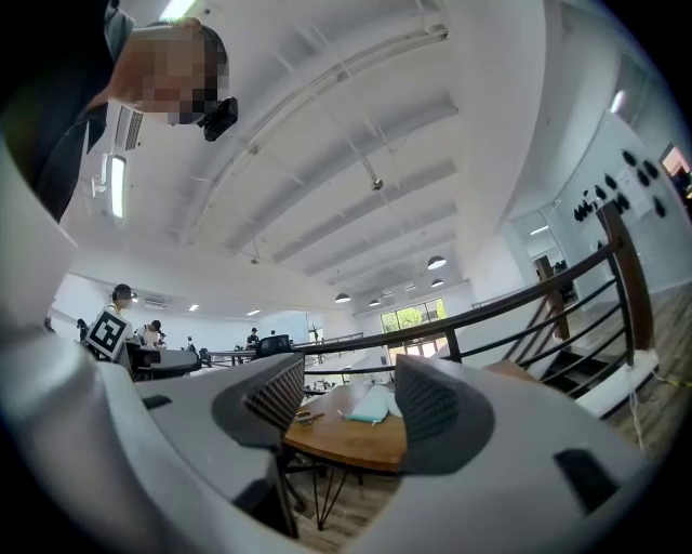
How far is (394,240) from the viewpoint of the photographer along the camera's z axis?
4954mm

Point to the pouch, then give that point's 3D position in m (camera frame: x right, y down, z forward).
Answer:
(372, 407), at (0.105, 0.522, 0.520)

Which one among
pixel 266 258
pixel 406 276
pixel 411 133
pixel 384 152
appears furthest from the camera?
pixel 406 276

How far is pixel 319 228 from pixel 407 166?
259.2 cm

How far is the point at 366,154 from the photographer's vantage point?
224.0 cm

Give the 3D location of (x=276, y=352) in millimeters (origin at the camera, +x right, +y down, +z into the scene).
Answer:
(-572, 659, 1212)

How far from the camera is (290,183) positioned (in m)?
2.703

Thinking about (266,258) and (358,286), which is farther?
(358,286)

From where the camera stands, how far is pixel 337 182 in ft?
9.646

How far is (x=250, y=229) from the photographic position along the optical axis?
3524 mm

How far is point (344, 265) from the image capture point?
584.5cm

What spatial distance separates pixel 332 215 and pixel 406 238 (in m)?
2.512

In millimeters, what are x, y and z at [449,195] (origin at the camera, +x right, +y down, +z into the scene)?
(2685, -2002, 3551)

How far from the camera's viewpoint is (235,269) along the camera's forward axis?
14.067ft

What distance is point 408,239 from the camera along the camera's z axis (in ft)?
16.405

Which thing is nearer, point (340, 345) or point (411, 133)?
point (340, 345)

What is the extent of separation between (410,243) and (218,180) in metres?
5.343

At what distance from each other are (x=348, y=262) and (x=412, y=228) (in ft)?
7.801
